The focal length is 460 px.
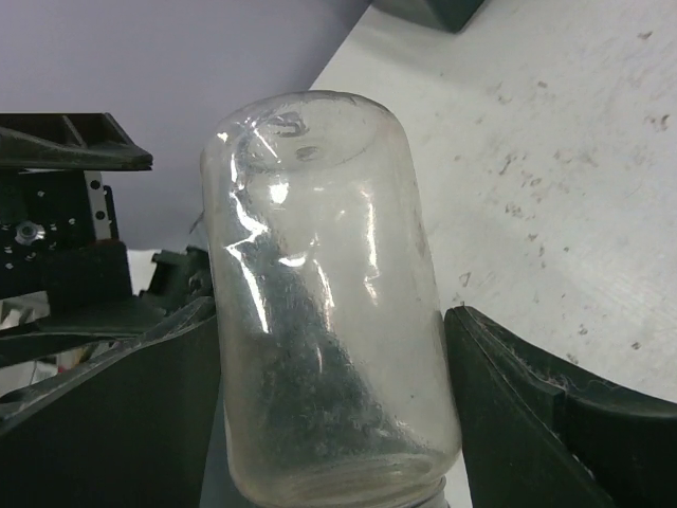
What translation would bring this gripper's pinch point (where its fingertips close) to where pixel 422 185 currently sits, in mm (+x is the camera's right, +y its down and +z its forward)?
(96, -95, 369)

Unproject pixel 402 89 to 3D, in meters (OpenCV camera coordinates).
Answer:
(0.085, -0.217, 0.603)

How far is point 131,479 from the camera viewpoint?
0.259 feet

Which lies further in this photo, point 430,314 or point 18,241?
point 18,241

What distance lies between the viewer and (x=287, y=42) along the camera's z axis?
29.49 inches

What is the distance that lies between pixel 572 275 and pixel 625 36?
236mm

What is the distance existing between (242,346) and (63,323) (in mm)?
203

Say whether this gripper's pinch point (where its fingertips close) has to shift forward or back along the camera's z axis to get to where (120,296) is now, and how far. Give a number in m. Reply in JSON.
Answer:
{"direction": "forward", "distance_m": 0.152}

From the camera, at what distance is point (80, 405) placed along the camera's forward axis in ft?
0.22

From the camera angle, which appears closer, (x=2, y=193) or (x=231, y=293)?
(x=231, y=293)

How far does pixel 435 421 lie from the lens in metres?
0.11

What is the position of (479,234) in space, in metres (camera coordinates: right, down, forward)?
(0.138, -0.019, 0.446)

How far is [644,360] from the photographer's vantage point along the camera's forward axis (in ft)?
1.04

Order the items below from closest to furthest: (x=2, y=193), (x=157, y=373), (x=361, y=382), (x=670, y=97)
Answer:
(x=157, y=373), (x=361, y=382), (x=2, y=193), (x=670, y=97)

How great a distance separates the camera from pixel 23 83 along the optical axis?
0.62m

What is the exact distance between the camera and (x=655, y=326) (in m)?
0.32

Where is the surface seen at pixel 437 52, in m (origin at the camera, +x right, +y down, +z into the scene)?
(0.127, -0.258, 0.584)

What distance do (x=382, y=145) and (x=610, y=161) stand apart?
0.34 metres

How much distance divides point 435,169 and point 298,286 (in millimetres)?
427

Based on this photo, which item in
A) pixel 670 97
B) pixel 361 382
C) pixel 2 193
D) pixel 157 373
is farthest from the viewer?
pixel 670 97

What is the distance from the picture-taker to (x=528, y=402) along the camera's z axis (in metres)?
0.08

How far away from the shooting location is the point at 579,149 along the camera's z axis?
1.334 ft

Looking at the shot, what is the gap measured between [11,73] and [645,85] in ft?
2.41

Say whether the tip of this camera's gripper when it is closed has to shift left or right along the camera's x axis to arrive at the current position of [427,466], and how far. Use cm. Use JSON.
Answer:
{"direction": "right", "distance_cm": 2.1}

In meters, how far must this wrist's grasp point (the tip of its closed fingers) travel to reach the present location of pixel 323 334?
0.04

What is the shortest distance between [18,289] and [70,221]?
4.9 cm

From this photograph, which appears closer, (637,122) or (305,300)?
(305,300)
